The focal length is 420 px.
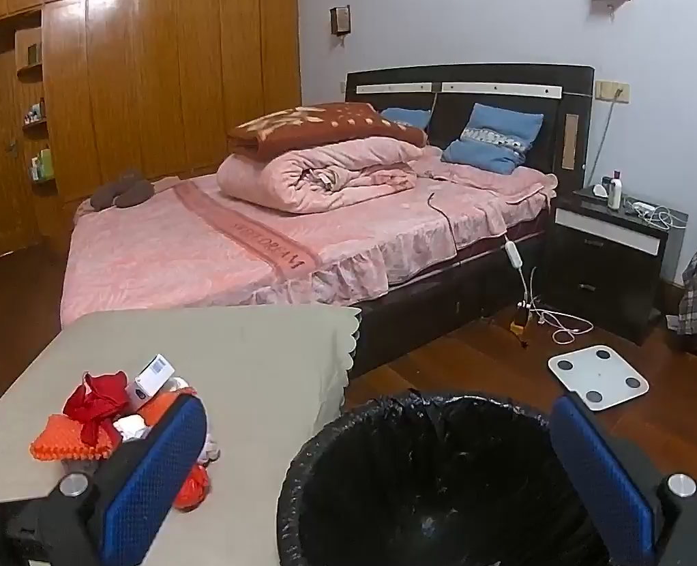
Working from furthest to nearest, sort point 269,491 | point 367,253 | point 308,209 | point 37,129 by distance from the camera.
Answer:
point 37,129 > point 308,209 > point 367,253 > point 269,491

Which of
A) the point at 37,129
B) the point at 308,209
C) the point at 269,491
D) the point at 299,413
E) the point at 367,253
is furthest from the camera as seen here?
the point at 37,129

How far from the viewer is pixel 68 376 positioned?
57.5 centimetres

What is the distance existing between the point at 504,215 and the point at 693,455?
1.102 m

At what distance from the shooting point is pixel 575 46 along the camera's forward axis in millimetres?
1466

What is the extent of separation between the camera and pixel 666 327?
1.376 meters

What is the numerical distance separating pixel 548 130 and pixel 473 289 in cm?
86.4

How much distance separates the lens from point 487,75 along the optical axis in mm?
1904

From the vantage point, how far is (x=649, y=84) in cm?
124.5

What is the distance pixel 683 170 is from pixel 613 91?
18.12 inches

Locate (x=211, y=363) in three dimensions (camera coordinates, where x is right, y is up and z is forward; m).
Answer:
(-0.209, -0.122, 0.605)

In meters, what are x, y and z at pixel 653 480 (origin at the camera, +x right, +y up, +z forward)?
(0.065, -0.044, 0.065)

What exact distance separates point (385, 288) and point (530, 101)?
124.1cm

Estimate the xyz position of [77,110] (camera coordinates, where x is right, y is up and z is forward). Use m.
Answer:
(-2.156, 1.339, 2.572)

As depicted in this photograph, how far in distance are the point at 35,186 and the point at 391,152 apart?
3059 millimetres

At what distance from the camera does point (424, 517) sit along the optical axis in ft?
1.531

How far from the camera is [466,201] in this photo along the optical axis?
59.42 inches

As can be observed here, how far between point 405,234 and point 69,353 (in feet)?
3.250

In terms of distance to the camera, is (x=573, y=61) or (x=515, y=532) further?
(x=573, y=61)

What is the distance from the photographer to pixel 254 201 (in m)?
1.563

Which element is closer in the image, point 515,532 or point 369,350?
point 515,532

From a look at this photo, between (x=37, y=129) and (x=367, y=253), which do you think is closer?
(x=367, y=253)

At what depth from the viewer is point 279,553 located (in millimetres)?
299
